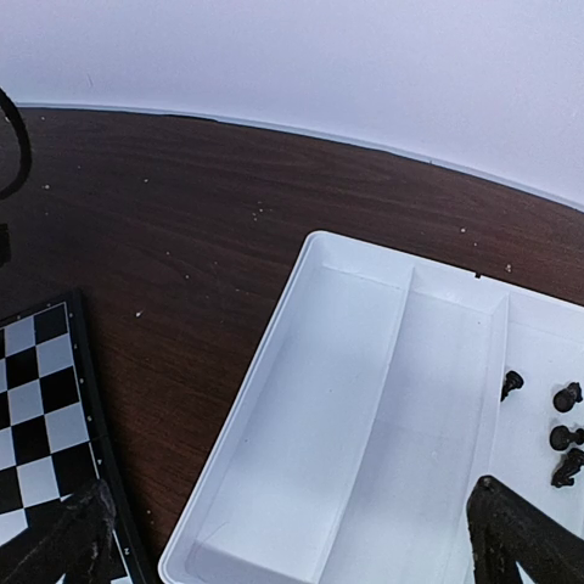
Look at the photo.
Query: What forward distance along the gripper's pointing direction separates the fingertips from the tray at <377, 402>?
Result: 6.3in
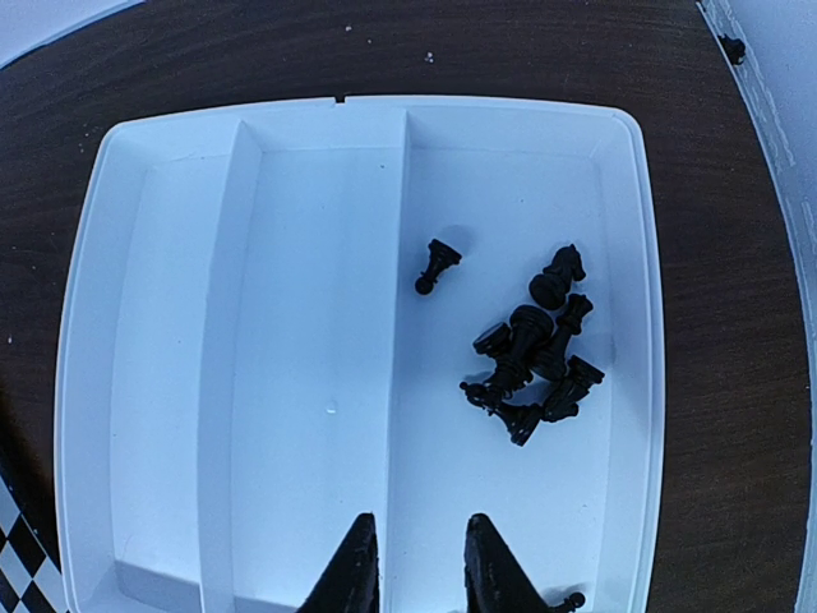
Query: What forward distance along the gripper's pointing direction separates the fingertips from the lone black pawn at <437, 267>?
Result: 4.6in
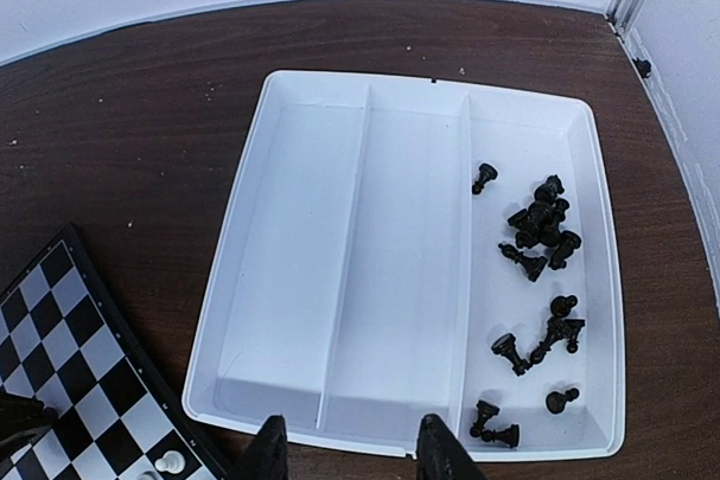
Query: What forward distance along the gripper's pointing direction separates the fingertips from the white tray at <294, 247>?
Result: 7.7in
